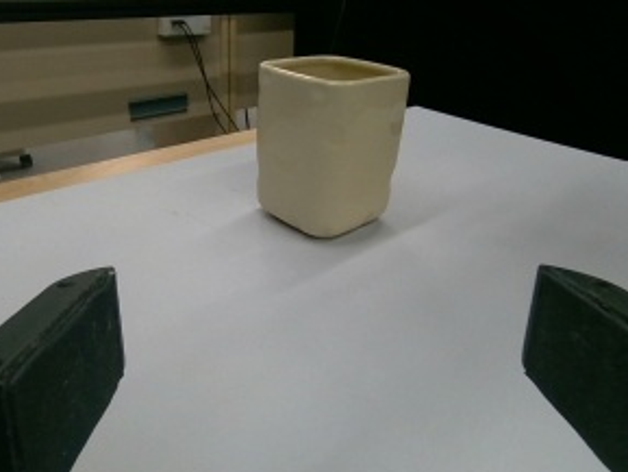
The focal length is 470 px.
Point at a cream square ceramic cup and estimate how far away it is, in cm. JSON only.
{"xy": [331, 96], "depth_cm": 27.4}
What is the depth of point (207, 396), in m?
0.210
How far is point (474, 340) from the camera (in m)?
0.247
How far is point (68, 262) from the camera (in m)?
0.300
